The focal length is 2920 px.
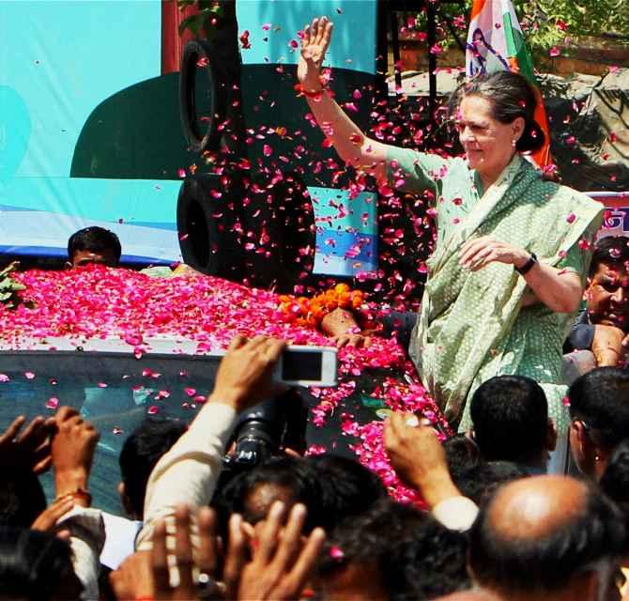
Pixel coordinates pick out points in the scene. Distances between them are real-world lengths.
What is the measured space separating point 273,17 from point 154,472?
17670mm

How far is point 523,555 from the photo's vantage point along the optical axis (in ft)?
15.1

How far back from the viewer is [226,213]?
19.1 m

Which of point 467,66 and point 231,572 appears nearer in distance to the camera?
point 231,572

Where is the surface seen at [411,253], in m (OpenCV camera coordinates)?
(0.89, -0.43, 26.75)

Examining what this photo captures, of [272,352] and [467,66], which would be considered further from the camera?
[467,66]

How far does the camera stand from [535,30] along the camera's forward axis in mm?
34312

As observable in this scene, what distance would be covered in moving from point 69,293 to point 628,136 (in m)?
26.3

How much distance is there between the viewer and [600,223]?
30.8 ft

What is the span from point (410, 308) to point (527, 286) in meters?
6.53

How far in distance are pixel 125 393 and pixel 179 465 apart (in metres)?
3.16

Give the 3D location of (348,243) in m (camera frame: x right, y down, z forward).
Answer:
(0.28, -0.46, 23.56)

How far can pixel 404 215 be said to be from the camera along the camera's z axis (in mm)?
24266

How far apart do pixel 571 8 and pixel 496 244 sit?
90.1 ft

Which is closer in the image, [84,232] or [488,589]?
[488,589]

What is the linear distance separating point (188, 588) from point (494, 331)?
484 cm

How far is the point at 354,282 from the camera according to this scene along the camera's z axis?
72.1 ft

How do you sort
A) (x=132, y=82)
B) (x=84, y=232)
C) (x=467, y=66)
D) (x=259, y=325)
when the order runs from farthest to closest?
(x=132, y=82) > (x=467, y=66) > (x=84, y=232) > (x=259, y=325)

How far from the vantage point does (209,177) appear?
763 inches

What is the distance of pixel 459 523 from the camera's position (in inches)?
241

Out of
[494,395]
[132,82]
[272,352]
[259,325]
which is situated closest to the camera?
[272,352]

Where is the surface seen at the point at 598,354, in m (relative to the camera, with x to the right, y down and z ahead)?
(1.20, 0.23, 12.34)

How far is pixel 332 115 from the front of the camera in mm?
9836
